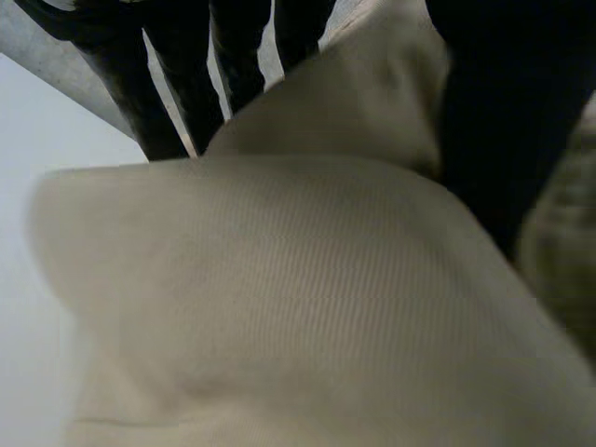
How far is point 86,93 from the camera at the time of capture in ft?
1.495

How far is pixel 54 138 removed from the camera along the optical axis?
16.57 inches

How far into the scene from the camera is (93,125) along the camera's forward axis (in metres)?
0.448

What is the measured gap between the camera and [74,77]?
44.7 cm

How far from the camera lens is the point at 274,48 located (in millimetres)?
482

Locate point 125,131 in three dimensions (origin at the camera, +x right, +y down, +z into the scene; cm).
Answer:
(-22.8, -12.5, 47.7)

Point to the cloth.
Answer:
[307,280]

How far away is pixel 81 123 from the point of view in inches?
17.31

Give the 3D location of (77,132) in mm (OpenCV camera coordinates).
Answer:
(-265, -113, 435)

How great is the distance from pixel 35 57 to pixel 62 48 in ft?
0.107

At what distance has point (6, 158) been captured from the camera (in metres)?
0.392

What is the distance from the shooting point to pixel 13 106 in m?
0.407
